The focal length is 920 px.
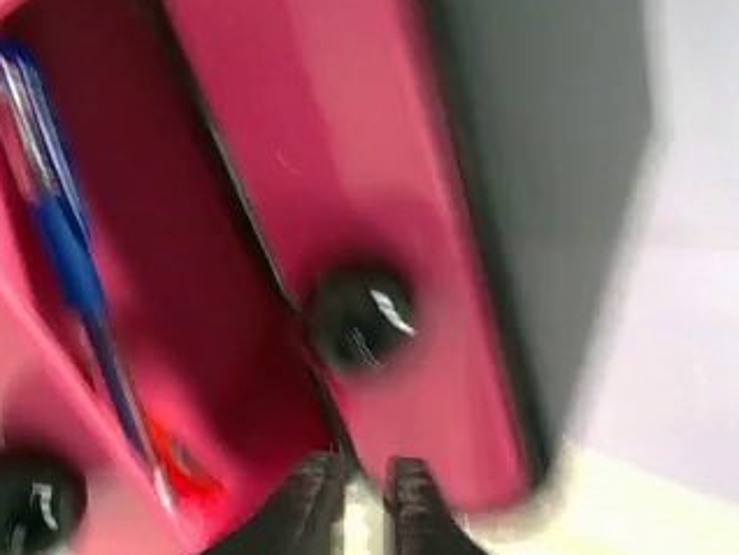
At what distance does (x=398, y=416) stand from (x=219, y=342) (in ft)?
0.214

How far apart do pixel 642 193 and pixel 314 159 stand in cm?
18.5

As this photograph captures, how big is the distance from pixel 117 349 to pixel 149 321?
0.031 meters

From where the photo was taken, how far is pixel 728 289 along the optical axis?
2.296 ft

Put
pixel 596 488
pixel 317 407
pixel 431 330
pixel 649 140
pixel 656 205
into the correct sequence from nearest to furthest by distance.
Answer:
1. pixel 431 330
2. pixel 317 407
3. pixel 649 140
4. pixel 596 488
5. pixel 656 205

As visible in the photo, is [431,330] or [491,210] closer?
[491,210]

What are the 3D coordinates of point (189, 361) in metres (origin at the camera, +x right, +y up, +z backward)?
(-0.053, -0.025, -0.273)

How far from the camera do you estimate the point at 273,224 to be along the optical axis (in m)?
0.212

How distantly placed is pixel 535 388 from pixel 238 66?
103 millimetres

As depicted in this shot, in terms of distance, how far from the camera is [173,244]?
253mm

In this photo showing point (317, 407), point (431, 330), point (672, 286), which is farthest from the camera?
point (672, 286)

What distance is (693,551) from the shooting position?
546 millimetres

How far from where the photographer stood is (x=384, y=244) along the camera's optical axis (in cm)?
20.6

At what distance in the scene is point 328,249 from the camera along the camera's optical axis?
211 mm

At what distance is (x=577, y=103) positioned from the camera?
0.837ft

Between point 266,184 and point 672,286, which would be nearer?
point 266,184

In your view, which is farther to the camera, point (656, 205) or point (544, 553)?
point (656, 205)

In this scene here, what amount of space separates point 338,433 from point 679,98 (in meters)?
0.362

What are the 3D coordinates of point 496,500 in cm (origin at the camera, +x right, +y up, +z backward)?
(3.5, -6.2, -25.0)

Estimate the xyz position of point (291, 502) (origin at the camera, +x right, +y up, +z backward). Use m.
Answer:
(-0.010, -0.029, -0.117)

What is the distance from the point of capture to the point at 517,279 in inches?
8.18

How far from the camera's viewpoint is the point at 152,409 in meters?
0.262

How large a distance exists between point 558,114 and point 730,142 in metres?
0.381
